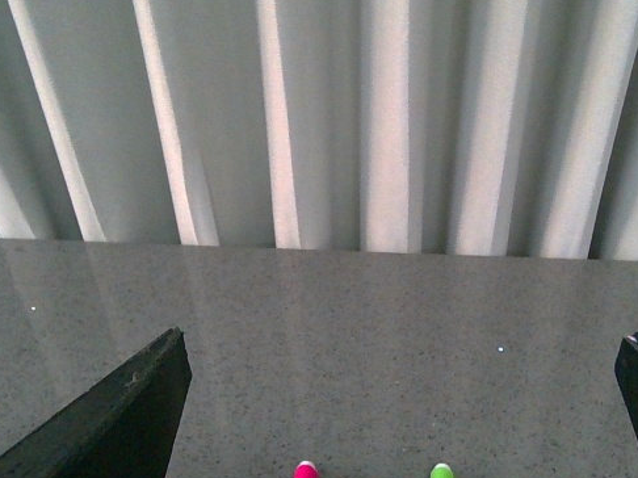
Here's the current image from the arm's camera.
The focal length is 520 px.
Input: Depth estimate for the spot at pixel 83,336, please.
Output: About 54.1 cm from the camera.
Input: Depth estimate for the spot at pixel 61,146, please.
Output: About 62.9 cm from the camera.
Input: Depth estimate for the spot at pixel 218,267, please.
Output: About 64.0 cm from the camera.
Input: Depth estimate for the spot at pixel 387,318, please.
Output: About 54.3 cm from the camera.
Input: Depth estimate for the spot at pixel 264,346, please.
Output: About 51.6 cm from the camera.
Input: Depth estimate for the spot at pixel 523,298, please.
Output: About 56.1 cm from the camera.
